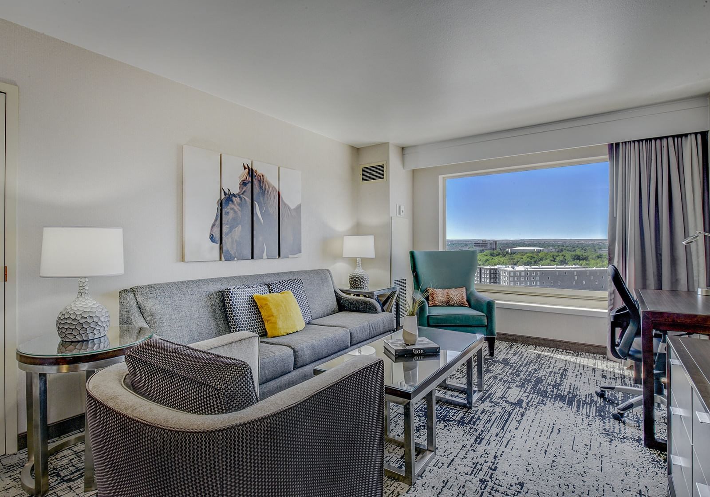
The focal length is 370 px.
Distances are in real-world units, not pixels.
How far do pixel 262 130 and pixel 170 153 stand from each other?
1000 millimetres

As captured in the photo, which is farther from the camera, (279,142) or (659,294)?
(279,142)

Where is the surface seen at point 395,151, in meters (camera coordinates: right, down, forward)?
(0.52, -1.26, 4.84)

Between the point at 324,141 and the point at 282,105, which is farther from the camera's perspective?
the point at 324,141

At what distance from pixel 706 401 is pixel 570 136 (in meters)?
3.54

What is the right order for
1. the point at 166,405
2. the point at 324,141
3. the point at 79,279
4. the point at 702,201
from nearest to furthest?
the point at 166,405, the point at 79,279, the point at 702,201, the point at 324,141

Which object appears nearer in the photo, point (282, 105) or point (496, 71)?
point (496, 71)

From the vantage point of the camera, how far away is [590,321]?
4.00 meters

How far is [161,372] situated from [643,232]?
13.7ft

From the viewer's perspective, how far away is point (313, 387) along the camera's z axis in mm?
1070

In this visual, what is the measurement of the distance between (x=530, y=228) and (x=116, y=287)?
433 centimetres

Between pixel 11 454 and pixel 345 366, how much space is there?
2.28 metres

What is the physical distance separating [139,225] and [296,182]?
65.1 inches

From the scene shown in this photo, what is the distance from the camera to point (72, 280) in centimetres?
234

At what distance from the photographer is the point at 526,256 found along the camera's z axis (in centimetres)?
462

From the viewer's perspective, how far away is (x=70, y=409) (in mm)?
2379

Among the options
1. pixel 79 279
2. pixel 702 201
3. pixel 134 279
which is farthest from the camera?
pixel 702 201

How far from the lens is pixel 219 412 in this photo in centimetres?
95

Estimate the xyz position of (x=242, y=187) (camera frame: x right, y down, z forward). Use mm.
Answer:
(-1018, -556, 3367)

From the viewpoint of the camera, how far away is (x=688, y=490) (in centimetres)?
124

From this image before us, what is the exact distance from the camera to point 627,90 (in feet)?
10.2

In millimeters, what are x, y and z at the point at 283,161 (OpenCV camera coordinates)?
(-741, -897, 3848)

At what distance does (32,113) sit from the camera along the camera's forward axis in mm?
2188
